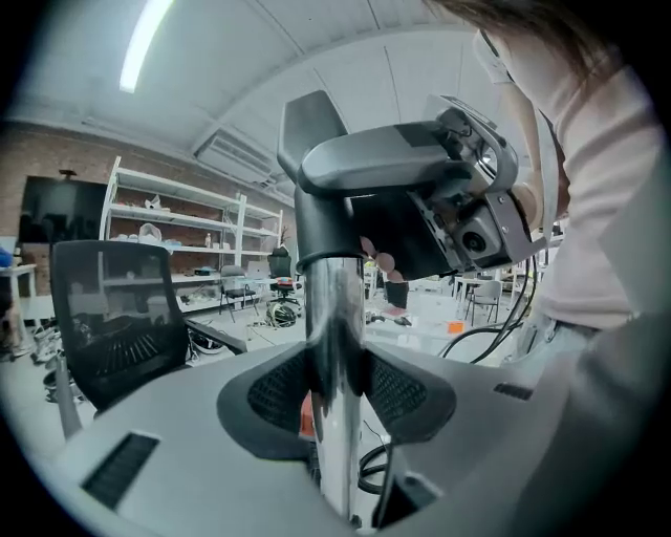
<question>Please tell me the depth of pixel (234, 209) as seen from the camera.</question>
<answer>Maybe 289 cm.</answer>
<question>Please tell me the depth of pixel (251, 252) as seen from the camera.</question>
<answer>Maybe 296 cm.</answer>
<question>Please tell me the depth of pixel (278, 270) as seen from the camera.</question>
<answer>Maybe 327 cm.</answer>
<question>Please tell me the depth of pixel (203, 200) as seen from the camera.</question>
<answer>Maybe 228 cm.</answer>
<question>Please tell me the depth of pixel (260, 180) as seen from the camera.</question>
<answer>Maybe 318 cm.</answer>
